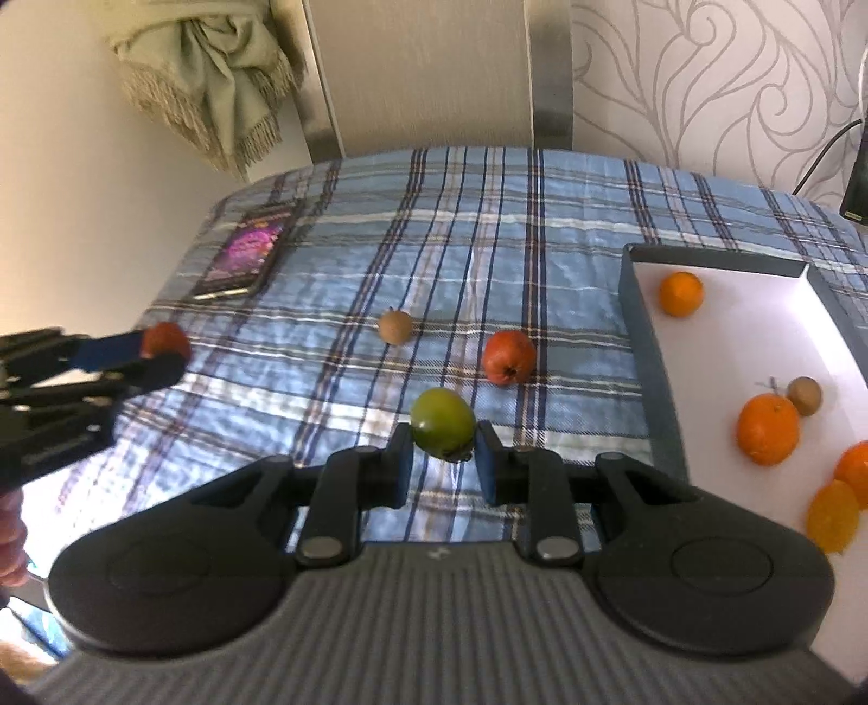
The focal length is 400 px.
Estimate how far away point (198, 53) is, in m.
0.35
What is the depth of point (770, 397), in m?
0.16
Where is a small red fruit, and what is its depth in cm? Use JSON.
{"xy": [510, 353], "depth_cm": 22.2}
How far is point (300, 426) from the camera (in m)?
0.23
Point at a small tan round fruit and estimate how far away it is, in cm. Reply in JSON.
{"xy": [396, 324], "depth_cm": 26.1}
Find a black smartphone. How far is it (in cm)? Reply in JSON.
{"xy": [239, 270], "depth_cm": 35.4}
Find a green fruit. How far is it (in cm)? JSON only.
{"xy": [441, 417], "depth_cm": 14.1}
